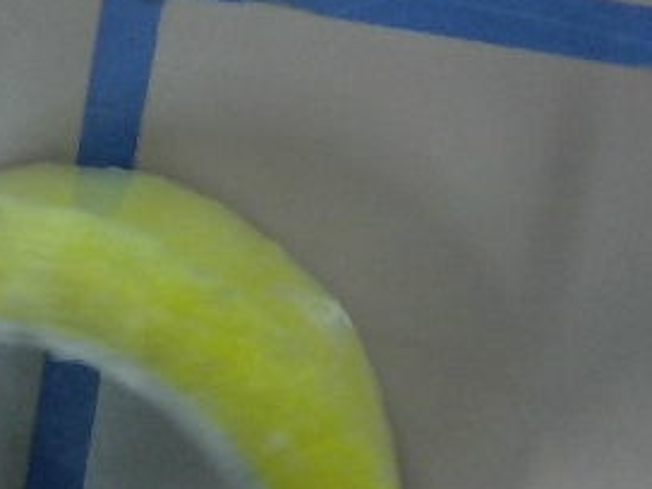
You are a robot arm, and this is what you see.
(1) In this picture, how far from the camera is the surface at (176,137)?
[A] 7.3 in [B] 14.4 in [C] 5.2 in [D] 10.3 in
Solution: A
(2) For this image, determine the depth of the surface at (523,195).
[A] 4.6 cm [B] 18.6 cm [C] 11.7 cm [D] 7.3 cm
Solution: B
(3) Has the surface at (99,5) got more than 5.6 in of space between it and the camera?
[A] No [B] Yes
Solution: B
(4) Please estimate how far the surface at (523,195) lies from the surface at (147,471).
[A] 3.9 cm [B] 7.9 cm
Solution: B
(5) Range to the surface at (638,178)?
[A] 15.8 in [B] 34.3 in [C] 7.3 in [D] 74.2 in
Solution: C
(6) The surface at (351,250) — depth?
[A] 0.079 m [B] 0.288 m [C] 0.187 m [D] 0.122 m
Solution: C
